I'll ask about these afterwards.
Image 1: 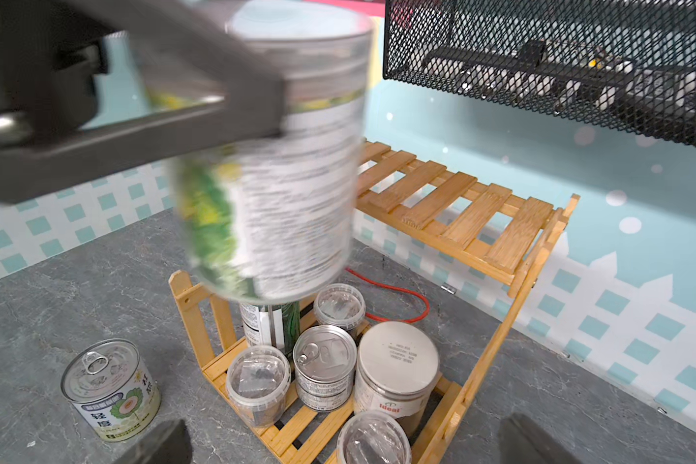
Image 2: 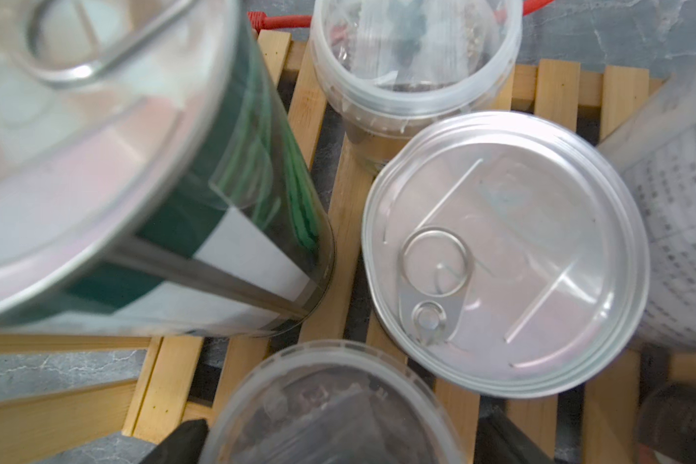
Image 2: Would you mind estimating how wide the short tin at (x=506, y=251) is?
That'd be about 0.077m.

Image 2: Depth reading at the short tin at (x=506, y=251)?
Roughly 0.097m from the viewpoint.

